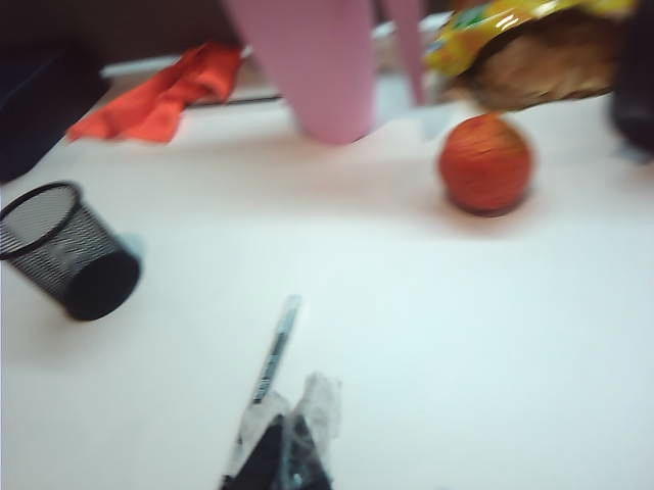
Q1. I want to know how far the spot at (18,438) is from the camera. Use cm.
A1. That's 36.4cm.

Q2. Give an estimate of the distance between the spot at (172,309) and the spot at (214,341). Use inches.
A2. About 2.4in, straight-line.

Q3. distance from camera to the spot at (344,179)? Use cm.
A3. Around 46.3cm.

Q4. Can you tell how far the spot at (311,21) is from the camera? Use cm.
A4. The spot at (311,21) sits about 38.6cm away.

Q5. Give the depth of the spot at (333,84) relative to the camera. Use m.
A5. 0.437m from the camera.

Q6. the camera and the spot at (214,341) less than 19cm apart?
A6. No.

